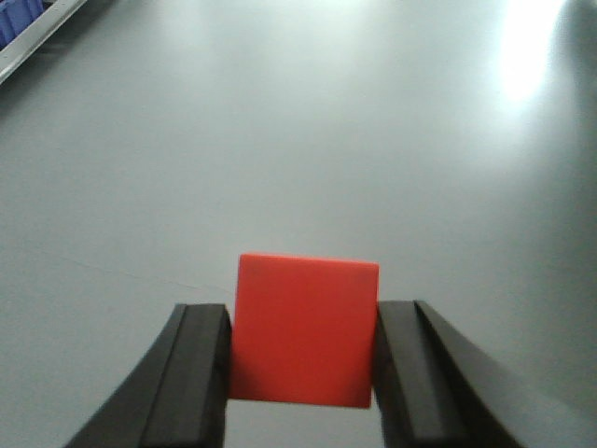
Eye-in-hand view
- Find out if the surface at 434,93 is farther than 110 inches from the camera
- No.
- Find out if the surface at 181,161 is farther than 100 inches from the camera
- No.
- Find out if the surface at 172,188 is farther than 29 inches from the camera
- Yes.
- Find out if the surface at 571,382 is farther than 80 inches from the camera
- No.
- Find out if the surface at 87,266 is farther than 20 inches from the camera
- Yes.
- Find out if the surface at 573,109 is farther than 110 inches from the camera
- No.
